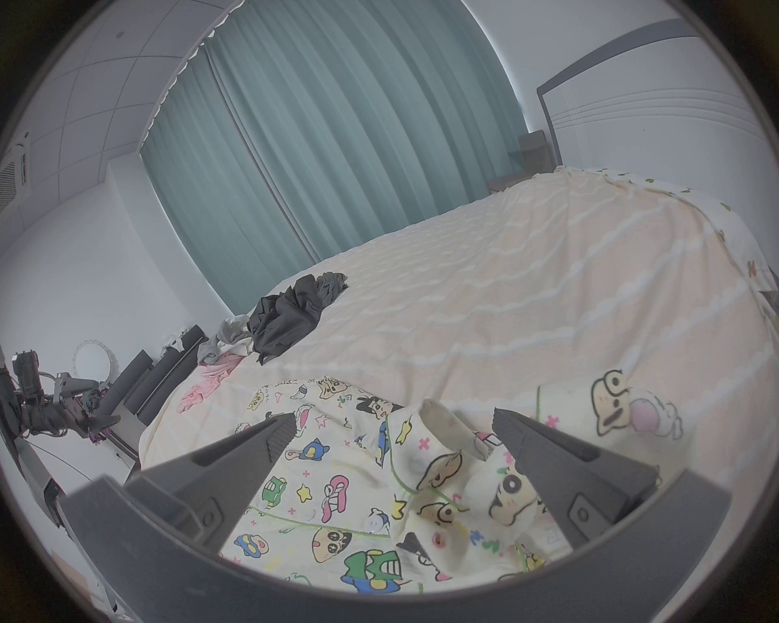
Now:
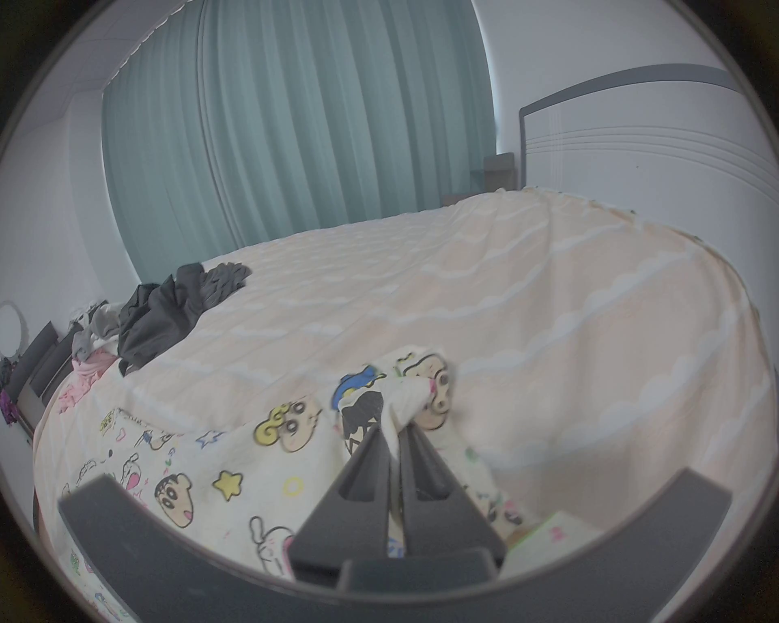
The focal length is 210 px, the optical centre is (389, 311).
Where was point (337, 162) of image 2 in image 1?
[387, 172]
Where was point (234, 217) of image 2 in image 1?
[306, 237]
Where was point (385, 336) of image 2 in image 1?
[475, 294]
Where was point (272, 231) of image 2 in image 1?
[342, 243]
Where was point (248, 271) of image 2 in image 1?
[344, 276]
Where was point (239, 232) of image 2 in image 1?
[313, 248]
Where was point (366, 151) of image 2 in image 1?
[411, 157]
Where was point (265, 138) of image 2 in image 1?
[319, 164]
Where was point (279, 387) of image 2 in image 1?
[417, 331]
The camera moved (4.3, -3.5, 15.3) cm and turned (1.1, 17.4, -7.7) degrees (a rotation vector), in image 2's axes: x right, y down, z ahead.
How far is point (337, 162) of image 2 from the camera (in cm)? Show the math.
Same point in image 1: (387, 172)
Lens distortion: too large to triangulate
Depth ~ 102.4 cm
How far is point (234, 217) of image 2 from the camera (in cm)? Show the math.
Same point in image 1: (306, 237)
Lens distortion: too large to triangulate
Depth ~ 115.4 cm
